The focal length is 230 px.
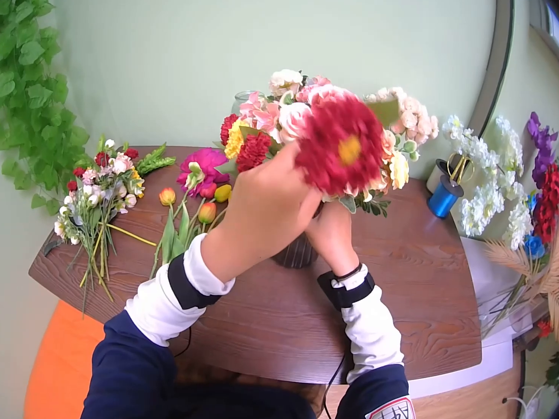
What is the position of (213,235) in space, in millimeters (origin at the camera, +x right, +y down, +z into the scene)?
(-61, 24, 211)

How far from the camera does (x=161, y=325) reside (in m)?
0.207

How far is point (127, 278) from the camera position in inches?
15.76

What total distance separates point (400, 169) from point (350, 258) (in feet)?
0.481

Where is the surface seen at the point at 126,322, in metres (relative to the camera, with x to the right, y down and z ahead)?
(-0.170, 0.129, 0.199)

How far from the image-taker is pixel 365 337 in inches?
11.24

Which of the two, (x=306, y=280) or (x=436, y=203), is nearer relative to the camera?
(x=306, y=280)

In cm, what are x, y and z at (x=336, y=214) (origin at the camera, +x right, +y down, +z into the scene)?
(8.1, 0.7, 32.5)

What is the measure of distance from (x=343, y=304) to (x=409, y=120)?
1.252 feet

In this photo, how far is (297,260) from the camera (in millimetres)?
420

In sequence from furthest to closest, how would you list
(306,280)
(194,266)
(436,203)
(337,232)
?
(436,203) → (306,280) → (337,232) → (194,266)

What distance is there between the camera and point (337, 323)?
1.243 ft

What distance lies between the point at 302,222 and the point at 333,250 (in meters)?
0.133

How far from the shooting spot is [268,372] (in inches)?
12.66

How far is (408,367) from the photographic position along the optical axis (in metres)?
0.312

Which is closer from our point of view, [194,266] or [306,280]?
[194,266]

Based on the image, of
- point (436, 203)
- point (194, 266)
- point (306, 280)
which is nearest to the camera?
point (194, 266)

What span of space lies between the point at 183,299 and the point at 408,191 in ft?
2.359

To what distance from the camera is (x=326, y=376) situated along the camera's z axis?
0.315m

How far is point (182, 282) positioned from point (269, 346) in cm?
23.2

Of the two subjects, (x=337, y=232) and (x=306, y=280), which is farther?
(x=306, y=280)

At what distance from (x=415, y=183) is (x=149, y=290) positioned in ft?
2.644

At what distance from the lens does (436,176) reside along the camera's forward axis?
2.027 feet
